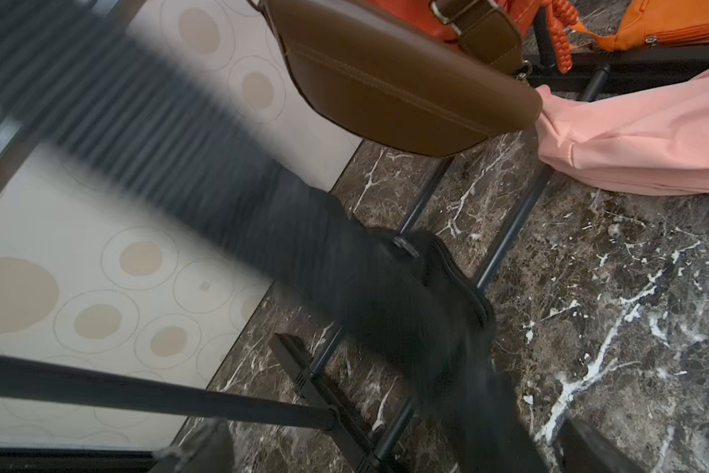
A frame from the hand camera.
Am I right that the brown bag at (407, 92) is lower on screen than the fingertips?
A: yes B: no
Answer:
B
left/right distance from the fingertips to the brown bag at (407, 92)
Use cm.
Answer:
0.7cm right
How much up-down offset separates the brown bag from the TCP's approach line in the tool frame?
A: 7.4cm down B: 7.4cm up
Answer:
B
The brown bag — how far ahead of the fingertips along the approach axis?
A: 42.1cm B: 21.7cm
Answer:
B
